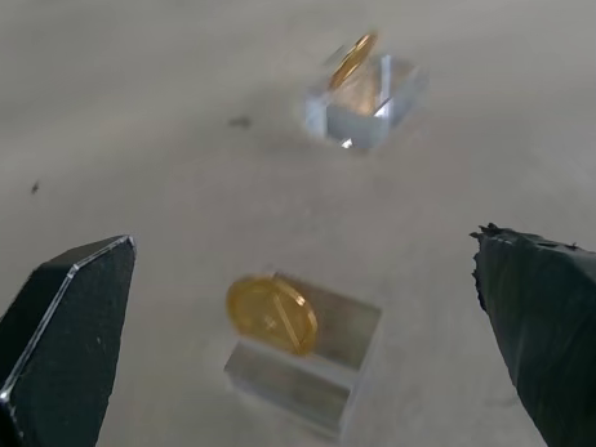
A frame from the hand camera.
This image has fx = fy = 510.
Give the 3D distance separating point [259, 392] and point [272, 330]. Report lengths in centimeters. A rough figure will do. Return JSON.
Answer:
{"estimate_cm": 2}
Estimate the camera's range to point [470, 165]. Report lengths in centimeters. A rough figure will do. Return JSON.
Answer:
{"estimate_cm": 18}
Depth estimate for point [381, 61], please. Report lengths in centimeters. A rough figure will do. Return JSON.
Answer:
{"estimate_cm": 20}
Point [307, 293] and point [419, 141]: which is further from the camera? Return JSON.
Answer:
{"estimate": "point [419, 141]"}
